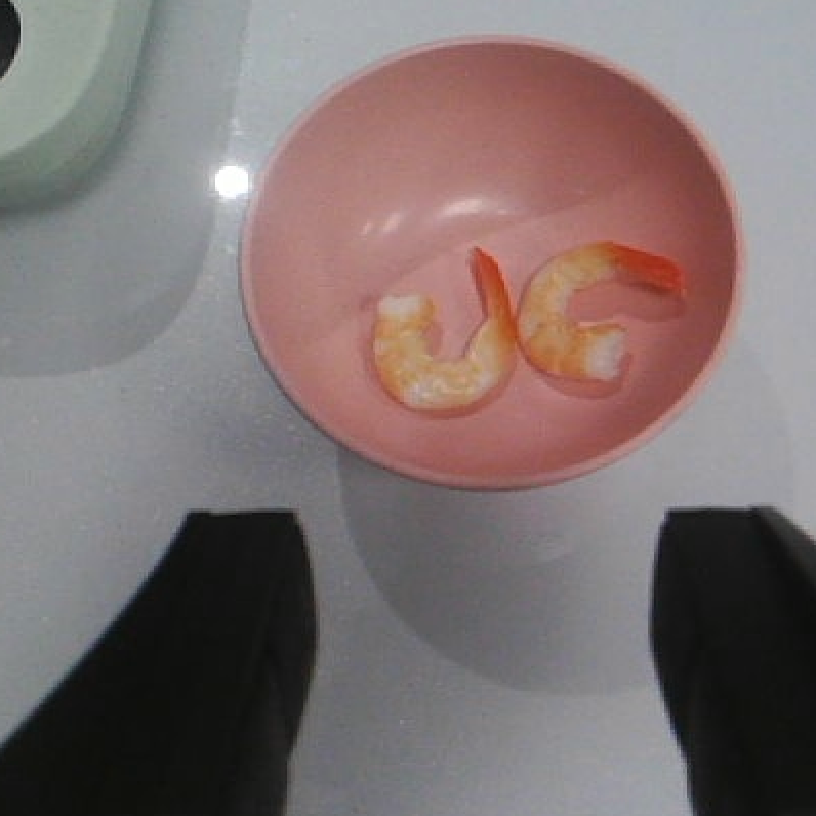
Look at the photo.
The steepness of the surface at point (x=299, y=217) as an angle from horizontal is 69 deg.
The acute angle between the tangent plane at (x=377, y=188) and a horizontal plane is 62 deg.
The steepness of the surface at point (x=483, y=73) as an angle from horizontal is 69 deg.
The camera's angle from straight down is 19 deg.
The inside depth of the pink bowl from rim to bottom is 51 mm.
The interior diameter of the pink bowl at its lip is 129 mm.
